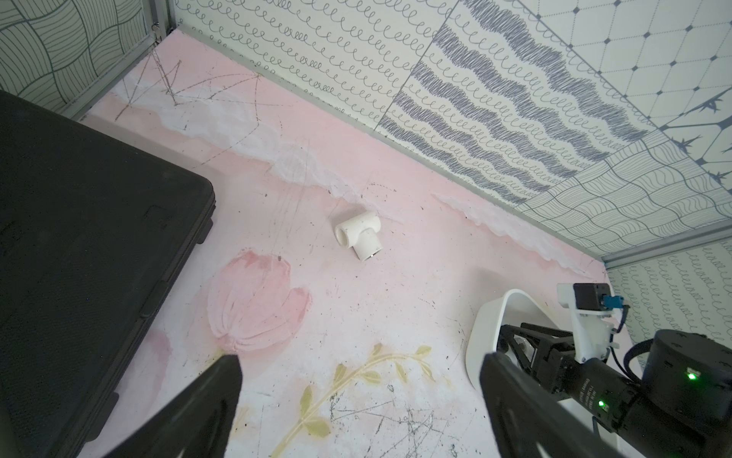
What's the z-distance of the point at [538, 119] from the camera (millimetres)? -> 456
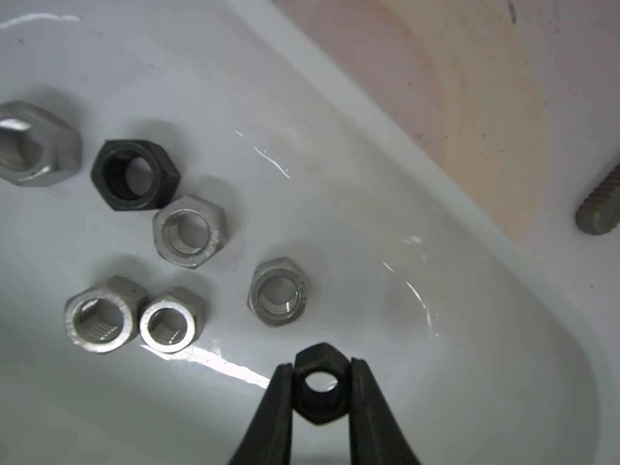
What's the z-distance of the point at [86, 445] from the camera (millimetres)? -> 113
